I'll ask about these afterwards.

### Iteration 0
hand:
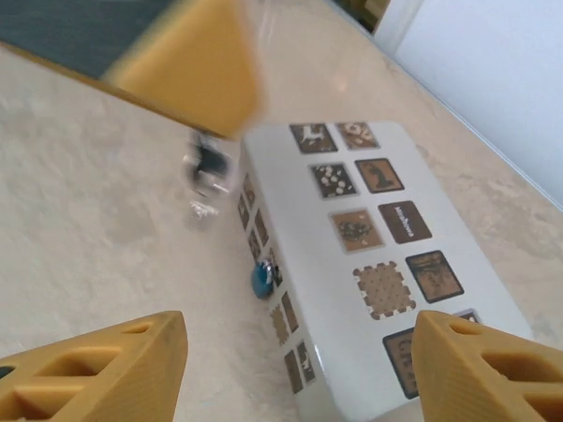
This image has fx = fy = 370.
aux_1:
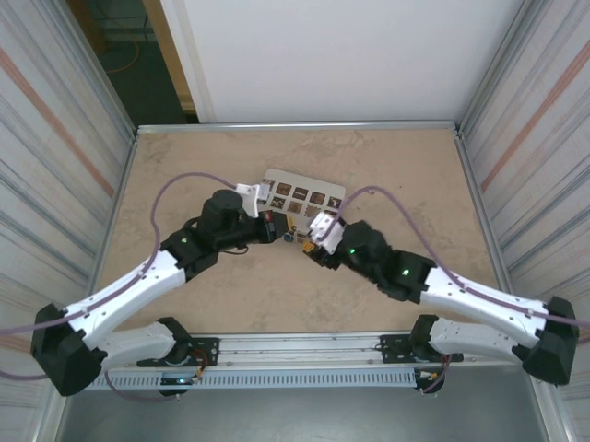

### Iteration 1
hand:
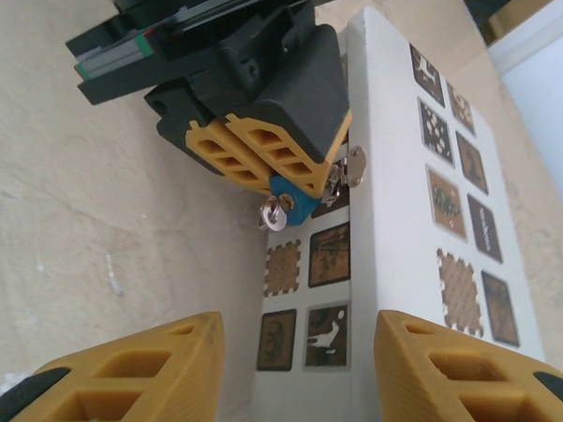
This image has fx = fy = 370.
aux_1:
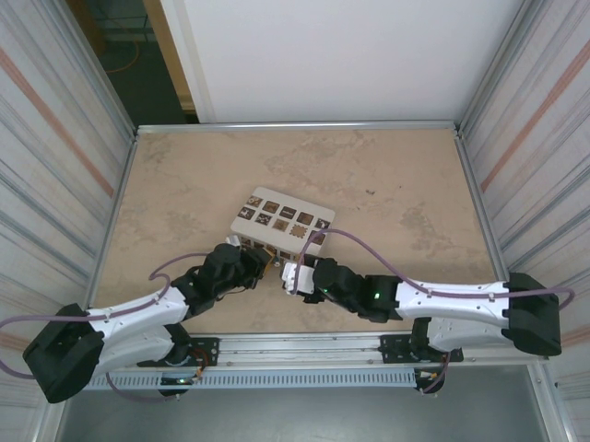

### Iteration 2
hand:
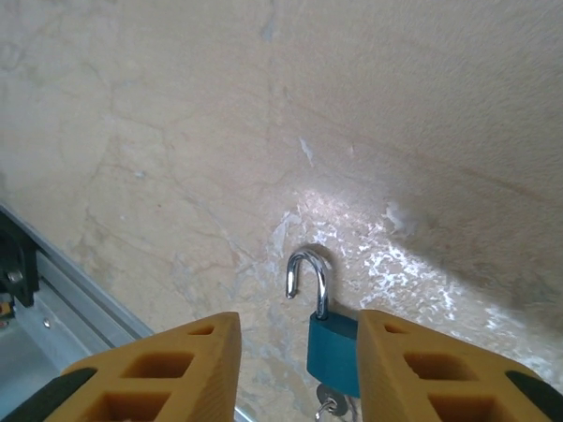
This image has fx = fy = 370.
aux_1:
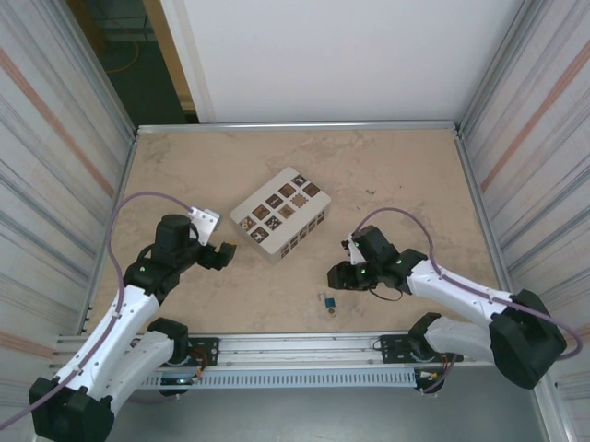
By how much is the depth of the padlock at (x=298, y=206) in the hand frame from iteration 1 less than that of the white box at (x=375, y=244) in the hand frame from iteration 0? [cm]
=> 12.6 cm
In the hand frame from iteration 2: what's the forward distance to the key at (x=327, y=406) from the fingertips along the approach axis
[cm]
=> Approximately 2.3 cm
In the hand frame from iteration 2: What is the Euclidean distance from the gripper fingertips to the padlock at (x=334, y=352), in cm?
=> Approximately 4.5 cm
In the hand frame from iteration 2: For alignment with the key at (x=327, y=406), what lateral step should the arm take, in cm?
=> Right 1.1 cm
